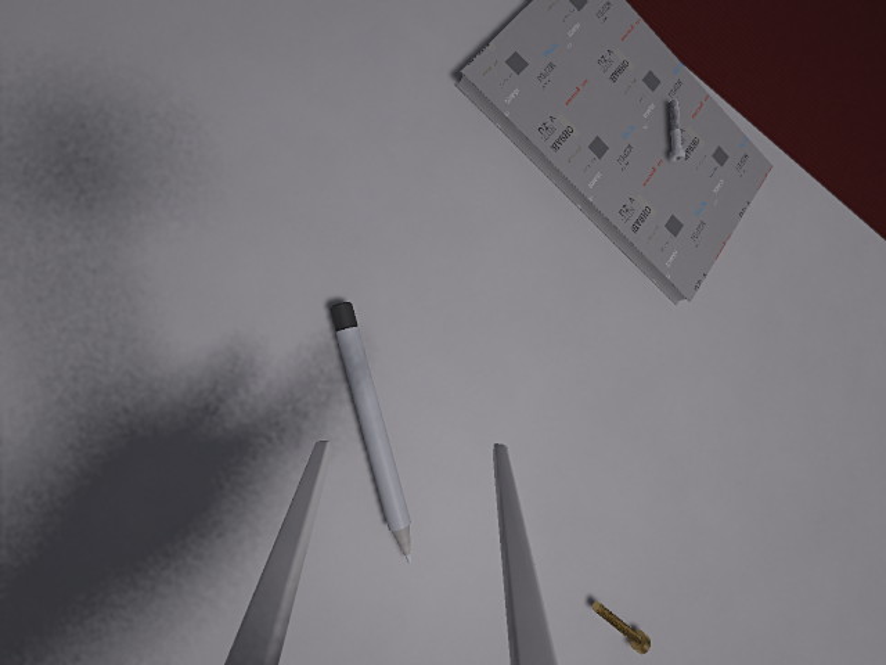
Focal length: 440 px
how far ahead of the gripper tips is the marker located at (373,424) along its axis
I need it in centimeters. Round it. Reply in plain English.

The axial distance from the jaws to the marker located at (373,424) is 6 cm.

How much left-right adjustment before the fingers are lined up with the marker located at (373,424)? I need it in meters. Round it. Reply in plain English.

Seen from the wrist camera, the marker located at (373,424) is offset from the fingertips by 0.03 m left.

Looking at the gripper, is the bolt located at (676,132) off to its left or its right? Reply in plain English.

The lateral correction needed for the bolt located at (676,132) is to the right.

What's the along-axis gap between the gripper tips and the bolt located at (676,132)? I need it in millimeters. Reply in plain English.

To be level with the bolt located at (676,132), the gripper must still advance 235 mm.

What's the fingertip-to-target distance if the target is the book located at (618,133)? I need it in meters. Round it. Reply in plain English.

Measured at the fingertips, my distance to the book located at (618,133) is 0.26 m.

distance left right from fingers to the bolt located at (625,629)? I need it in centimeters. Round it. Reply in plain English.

The lateral shift required before the jaws line up with the bolt located at (625,629) is 12 cm right.

